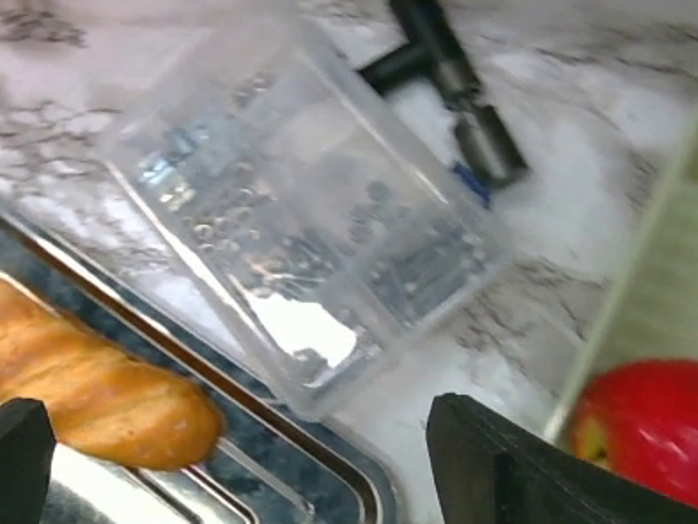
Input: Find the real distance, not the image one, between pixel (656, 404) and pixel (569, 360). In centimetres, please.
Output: roughly 7.9 cm
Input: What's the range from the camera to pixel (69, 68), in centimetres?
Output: roughly 44.7 cm
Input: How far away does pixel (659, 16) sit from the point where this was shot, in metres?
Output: roughly 0.400 m
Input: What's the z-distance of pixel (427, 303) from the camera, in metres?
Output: roughly 0.365 m
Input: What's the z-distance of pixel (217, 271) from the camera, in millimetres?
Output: roughly 395 mm
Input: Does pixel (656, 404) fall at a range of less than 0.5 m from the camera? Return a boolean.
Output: true
